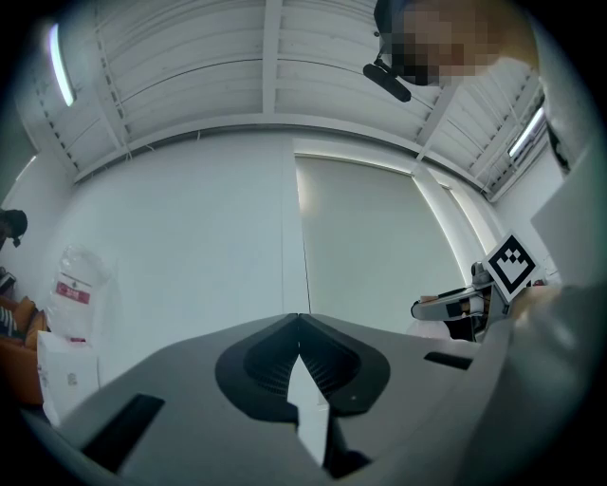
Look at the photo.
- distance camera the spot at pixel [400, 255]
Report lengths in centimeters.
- 89.2 cm
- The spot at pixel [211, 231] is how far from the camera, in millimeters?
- 604 mm
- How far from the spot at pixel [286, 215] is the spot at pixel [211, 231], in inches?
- 14.5 in
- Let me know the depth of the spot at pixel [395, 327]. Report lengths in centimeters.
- 65.2 cm
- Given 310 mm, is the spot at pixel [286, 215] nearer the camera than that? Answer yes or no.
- No
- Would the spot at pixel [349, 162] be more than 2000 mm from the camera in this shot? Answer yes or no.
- No
